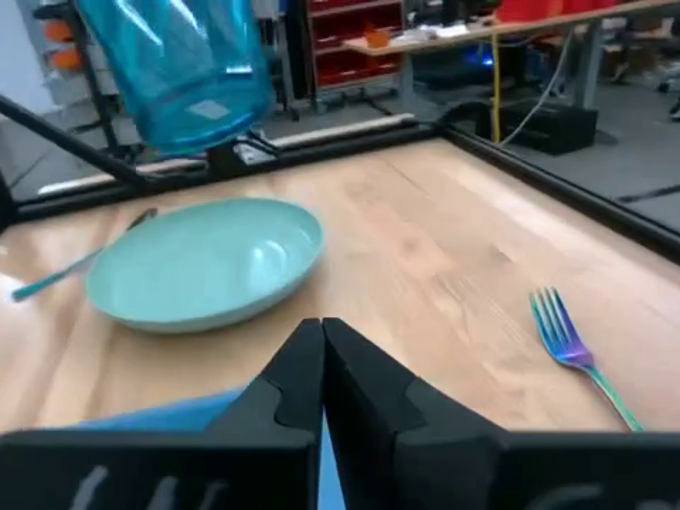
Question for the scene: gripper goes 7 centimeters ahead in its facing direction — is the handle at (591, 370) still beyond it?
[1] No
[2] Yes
2
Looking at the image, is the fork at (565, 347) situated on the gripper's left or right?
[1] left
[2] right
2
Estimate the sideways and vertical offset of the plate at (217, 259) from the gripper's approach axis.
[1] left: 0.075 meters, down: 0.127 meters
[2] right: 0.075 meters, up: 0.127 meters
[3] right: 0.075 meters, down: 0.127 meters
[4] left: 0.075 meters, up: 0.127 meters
1
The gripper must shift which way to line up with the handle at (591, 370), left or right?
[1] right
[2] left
1
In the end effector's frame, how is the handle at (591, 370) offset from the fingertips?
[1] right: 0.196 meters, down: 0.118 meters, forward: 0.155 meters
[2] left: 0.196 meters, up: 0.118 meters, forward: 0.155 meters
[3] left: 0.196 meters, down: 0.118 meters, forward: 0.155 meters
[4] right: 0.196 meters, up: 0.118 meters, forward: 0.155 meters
1
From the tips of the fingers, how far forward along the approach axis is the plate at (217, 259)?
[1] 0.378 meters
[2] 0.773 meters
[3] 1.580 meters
1
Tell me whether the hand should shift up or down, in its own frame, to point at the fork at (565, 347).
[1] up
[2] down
2
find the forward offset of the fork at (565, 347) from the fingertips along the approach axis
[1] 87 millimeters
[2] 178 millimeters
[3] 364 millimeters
2
